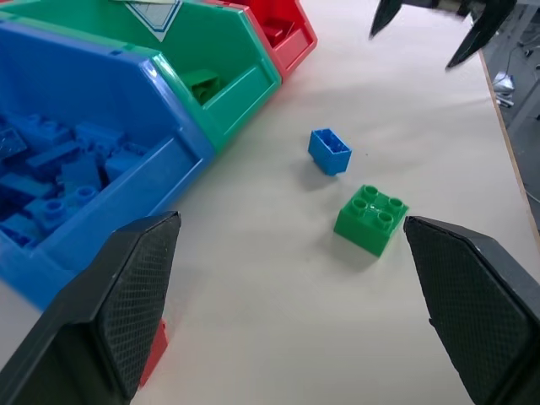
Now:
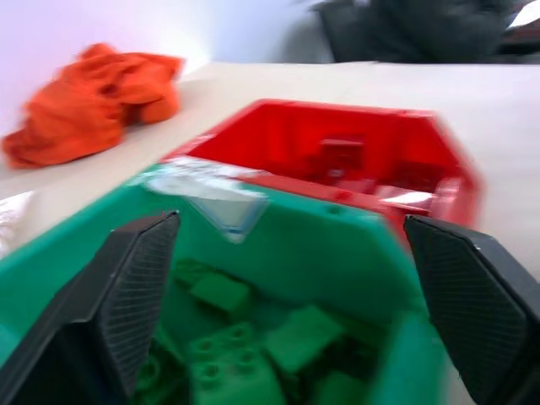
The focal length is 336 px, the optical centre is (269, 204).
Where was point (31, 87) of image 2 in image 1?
out of view
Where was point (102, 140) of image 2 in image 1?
out of view
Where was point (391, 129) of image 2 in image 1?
out of view
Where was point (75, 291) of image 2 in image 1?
on the gripper
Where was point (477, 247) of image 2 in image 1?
on the gripper
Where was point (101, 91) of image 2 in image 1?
out of view
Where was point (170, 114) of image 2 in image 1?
out of view
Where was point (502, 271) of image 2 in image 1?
on the gripper
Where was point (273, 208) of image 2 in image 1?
[209, 11]
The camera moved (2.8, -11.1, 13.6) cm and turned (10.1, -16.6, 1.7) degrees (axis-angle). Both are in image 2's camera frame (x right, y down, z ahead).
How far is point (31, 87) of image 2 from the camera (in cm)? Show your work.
In image 1: out of view, so can't triangulate
Depth by eye ≈ 50.5 cm
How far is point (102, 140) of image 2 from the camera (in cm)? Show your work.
In image 1: out of view, so can't triangulate
Depth by eye ≈ 46.0 cm
